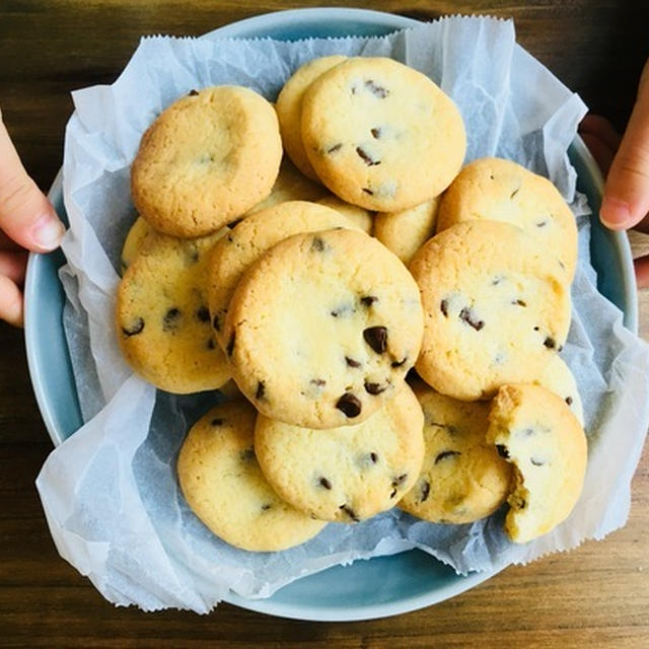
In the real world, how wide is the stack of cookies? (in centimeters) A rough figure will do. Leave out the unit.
16

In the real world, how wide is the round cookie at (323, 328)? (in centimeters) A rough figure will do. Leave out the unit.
6

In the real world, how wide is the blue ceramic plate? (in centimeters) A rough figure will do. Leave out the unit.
22

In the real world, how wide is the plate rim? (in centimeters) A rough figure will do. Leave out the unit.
22

